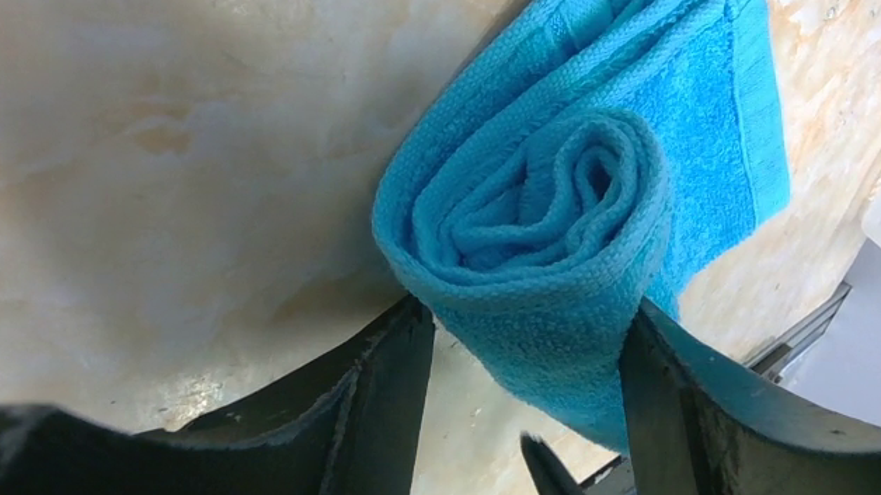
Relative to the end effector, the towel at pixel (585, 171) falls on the right.
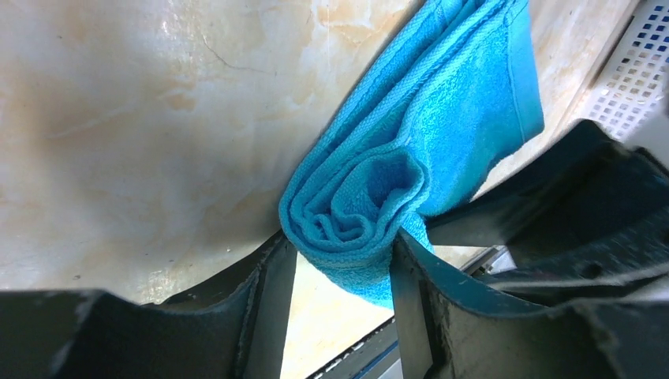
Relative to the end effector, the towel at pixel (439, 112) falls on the right.
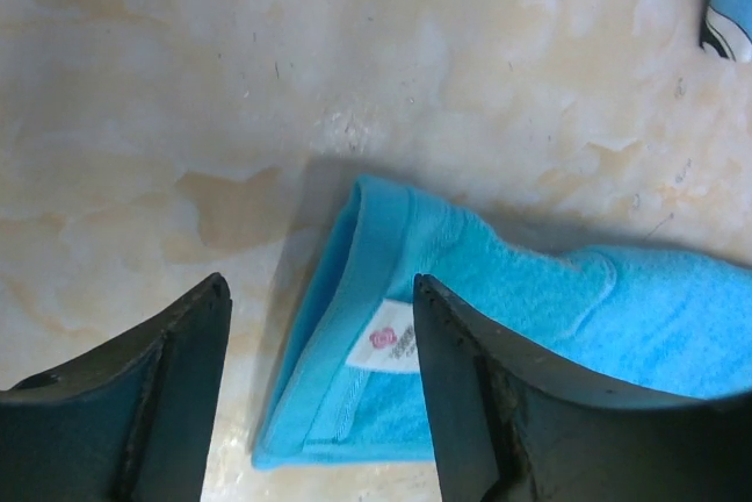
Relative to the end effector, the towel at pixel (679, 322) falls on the right.
